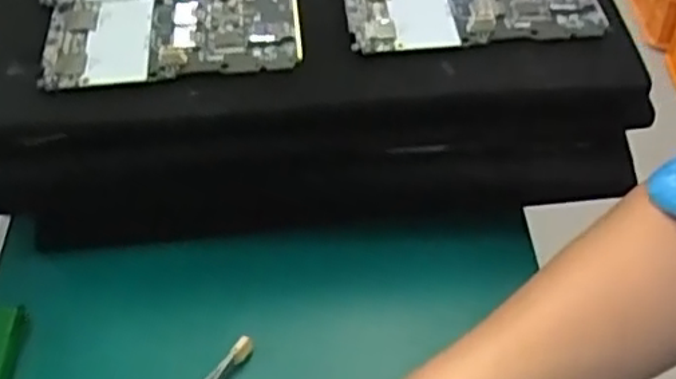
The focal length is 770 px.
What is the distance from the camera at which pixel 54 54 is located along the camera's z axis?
0.378 metres

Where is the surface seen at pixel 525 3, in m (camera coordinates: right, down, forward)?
(0.099, -0.098, 0.402)

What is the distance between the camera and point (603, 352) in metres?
0.327

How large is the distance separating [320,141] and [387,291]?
11.6 centimetres

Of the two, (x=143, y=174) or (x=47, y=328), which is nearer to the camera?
(x=143, y=174)

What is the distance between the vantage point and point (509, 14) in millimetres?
396

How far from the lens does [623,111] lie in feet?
1.235

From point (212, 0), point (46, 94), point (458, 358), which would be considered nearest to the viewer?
point (458, 358)

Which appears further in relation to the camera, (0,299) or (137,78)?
(0,299)

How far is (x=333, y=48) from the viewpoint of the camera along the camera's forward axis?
0.386 meters

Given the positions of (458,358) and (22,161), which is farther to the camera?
(22,161)

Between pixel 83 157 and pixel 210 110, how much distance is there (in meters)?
0.068

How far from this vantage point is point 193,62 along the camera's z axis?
14.84 inches

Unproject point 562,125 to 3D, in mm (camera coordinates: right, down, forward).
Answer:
(112, -32, 382)

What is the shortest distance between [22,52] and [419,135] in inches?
8.03

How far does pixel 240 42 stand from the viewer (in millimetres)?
386

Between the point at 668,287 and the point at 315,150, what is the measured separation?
17.2 centimetres

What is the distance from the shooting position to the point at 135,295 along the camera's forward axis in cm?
44.0

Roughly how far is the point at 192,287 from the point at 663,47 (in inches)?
59.74

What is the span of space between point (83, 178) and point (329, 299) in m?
0.156

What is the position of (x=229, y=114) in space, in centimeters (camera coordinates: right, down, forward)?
(-5.1, -3.6, 36.5)

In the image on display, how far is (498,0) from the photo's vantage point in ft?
1.321

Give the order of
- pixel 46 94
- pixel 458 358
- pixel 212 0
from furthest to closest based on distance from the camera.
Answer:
1. pixel 212 0
2. pixel 46 94
3. pixel 458 358
